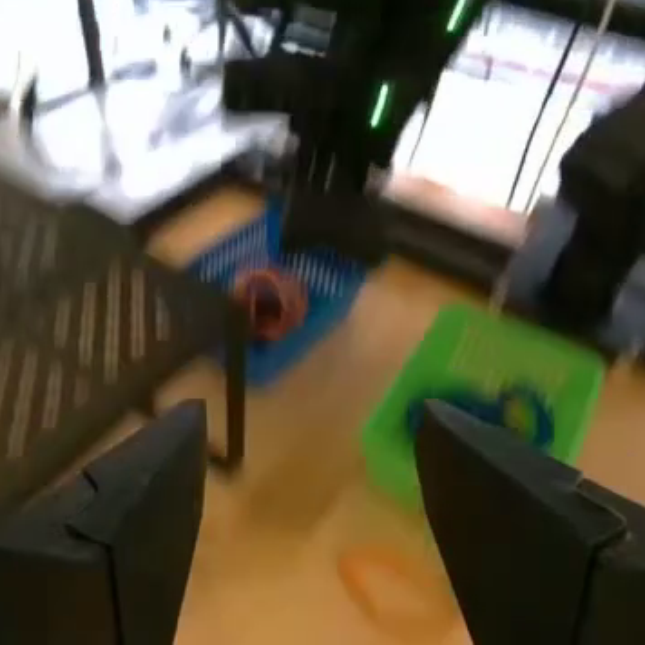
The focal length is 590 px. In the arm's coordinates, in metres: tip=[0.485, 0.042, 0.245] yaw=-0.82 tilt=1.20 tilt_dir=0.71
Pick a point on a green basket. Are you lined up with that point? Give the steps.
Green basket: at (481, 352)
Where the gripper would land if lowered straight down: (264, 634)
Error right in the image ~ 0.173 m
Error up in the image ~ 0.242 m
Image right, in the arm's axes = (cos(yaw), sin(yaw)) = (cos(-0.82), sin(-0.82)) = (0.682, -0.731)
Image up, in the arm's axes = (-sin(yaw), cos(yaw)) = (0.731, 0.682)
Move = error right * image right + error up * image up = 0.173 * (0.682, -0.731) + 0.242 * (0.731, 0.682) = (0.295, 0.039) m
Goal = tip + move = (0.485, 0.042) + (0.295, 0.039) = (0.780, 0.081) m
Length of the move = sqrt(0.295**2 + 0.039**2) = 0.298 m
Lined up (within 0.02 m)? 0.298 >= 0.02, so no
